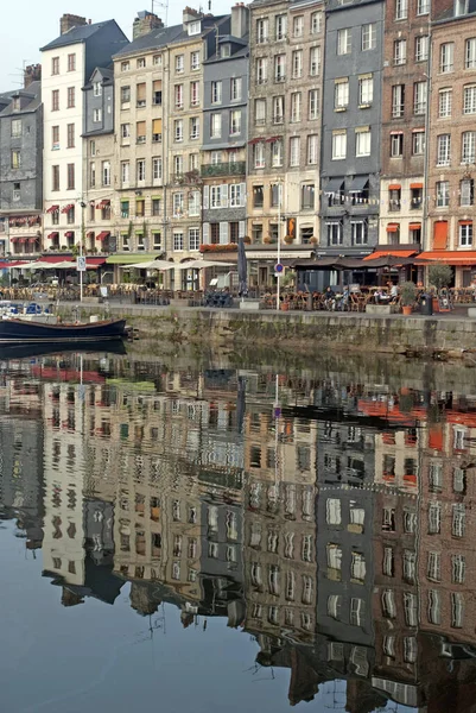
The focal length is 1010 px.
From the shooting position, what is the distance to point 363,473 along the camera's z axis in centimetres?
1884

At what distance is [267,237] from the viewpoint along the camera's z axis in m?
64.9

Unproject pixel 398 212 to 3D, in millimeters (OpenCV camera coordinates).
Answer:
(9283, -8354, 58562)

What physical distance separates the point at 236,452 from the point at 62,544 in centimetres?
726

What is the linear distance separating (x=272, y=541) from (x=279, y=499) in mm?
2435

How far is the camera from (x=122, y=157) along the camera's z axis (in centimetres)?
7556

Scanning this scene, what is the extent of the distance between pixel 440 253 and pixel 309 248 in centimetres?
987

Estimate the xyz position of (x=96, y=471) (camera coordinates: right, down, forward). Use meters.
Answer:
(-2.65, 2.15, 18.97)

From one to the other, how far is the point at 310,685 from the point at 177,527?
5.05m

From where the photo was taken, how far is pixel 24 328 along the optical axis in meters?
49.6

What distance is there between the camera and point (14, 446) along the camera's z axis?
2162cm

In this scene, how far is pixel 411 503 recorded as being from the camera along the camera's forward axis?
16.3m

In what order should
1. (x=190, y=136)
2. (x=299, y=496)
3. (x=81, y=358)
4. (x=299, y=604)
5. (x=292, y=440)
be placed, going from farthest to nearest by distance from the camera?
(x=190, y=136) > (x=81, y=358) > (x=292, y=440) > (x=299, y=496) > (x=299, y=604)

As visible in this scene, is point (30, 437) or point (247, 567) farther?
point (30, 437)

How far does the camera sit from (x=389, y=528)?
48.9 feet

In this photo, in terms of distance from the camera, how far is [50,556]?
45.6 ft

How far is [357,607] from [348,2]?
54516mm

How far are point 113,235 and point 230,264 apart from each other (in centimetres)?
1370

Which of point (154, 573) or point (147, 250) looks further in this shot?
point (147, 250)

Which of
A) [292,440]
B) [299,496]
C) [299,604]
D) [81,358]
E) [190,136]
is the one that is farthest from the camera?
[190,136]

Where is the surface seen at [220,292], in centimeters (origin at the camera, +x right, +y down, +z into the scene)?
(-99, -354, 5634)

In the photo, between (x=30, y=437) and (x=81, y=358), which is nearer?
(x=30, y=437)

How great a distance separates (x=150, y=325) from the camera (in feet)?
174
